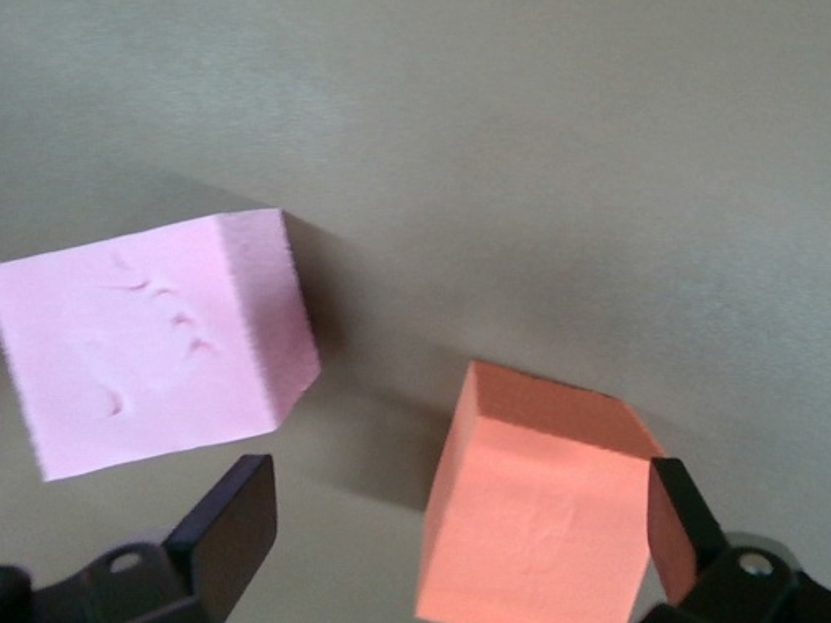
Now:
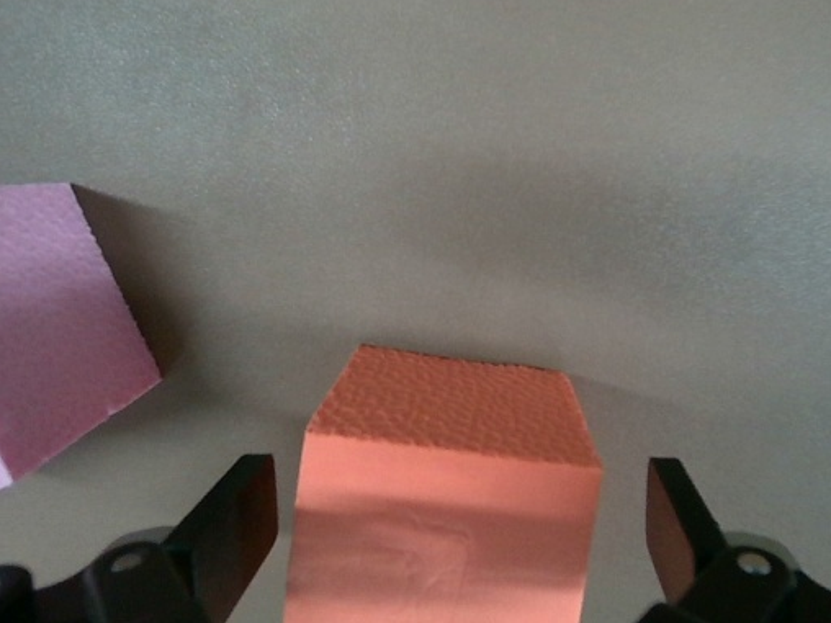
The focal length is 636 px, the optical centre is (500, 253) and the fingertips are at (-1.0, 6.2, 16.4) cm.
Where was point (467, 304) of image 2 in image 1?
[560, 341]
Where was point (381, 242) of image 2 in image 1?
[500, 287]
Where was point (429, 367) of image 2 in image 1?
[530, 382]
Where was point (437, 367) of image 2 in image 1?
[536, 383]
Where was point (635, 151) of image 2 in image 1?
[707, 245]
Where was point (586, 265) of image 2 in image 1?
[656, 324]
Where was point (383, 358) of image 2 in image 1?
[500, 374]
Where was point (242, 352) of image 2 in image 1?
[387, 357]
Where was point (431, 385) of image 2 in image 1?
[535, 394]
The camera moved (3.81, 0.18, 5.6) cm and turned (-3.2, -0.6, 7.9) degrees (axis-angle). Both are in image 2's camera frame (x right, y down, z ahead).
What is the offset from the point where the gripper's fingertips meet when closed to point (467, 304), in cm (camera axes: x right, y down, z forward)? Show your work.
Match in image 1: (560, 341)
Lens distortion: small
Corrected for the turn = (560, 341) rotated by (3.2, 0.6, -7.9) degrees = (575, 296)
Disparity in x = 575 − 467 = 108 px
Pixels from centre = 575 − 500 = 75 px
Depth = (focal length × move right − pixels from centre × move ahead) ÷ disparity = (636 × 3.81 − 75 × 5.6) ÷ 108 = (2423.16 − 420) ÷ 108 = 2003.16 ÷ 108 = 18.5 cm
Right of the camera = (x − centre x) × depth ÷ focal length = (467 − 500) × 18.5 ÷ 636 = -1.0 cm
Down from the camera = (y − centre y) × depth ÷ focal length = (304 − 253) × 18.5 ÷ 636 = 1.5 cm
From the fingertips = (right, down, depth) − fingertips = (-1.0, 1.5, 18.5) − (-1.0, 6.2, 16.4) = (0.0, -4.7, 2.1) cm
Between the fingers? no
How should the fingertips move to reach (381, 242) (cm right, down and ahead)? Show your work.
Match in image 1: (500, 287)
Lens distortion: small
Corrected for the turn = (500, 287) rotated by (3.2, 0.6, -7.9) degrees = (509, 251)
Disparity in x = 509 − 381 = 128 px
Pixels from centre = 509 − 500 = 9 px
Depth = (focal length × move right − pixels from centre × move ahead) ÷ disparity = (636 × 3.81 − 9 × 5.6) ÷ 128 = (2423.16 − 50.4) ÷ 128 = 2372.76 ÷ 128 = 18.5 cm
Right of the camera = (x − centre x) × depth ÷ focal length = (381 − 500) × 18.5 ÷ 636 = -3.5 cm
Down from the camera = (y − centre y) × depth ÷ focal length = (242 − 253) × 18.5 ÷ 636 = -0.3 cm
From the fingertips = (right, down, depth) − fingertips = (-3.5, -0.3, 18.5) − (-1.0, 6.2, 16.4) = (-2.5, -6.5, 2.1) cm
Between the fingers? no
